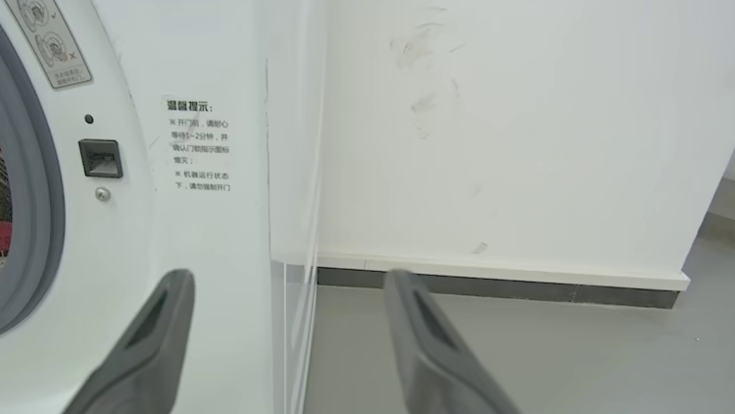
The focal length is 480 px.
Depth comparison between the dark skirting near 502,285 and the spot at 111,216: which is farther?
dark skirting near 502,285
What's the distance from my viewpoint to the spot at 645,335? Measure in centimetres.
93.4
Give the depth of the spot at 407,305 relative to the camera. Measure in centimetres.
9.8
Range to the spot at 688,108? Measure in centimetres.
86.7
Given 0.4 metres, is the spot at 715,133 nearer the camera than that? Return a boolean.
false
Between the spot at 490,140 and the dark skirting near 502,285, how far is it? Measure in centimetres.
29.4
